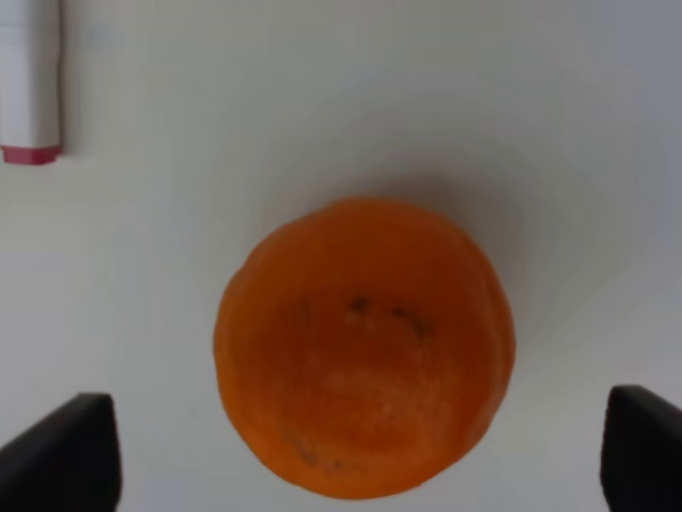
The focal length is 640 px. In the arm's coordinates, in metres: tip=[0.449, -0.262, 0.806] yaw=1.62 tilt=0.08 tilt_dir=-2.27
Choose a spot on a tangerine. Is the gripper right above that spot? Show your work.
Tangerine: pixel (364, 346)
Where the gripper would land: (365, 353)
Offset right in the image: about 0.000 m
Offset up in the image: about 0.002 m
Image right, in the arm's axes = (cos(yaw), sin(yaw)) = (cos(1.62), sin(1.62)) = (-0.049, 0.999)
Image up, in the arm's axes = (-sin(yaw), cos(yaw)) = (-0.999, -0.049)
Move = offset right * image right + offset up * image up = 0.000 * (-0.049, 0.999) + 0.002 * (-0.999, -0.049) = (-0.002, 0.000) m
New position = tip + move = (0.449, -0.262) + (-0.002, 0.000) = (0.447, -0.262) m
Distance to move = sqrt((-0.002)^2 + 0.000^2) = 0.002 m
Lined up (within 0.02 m)? 0.002 < 0.02, so yes
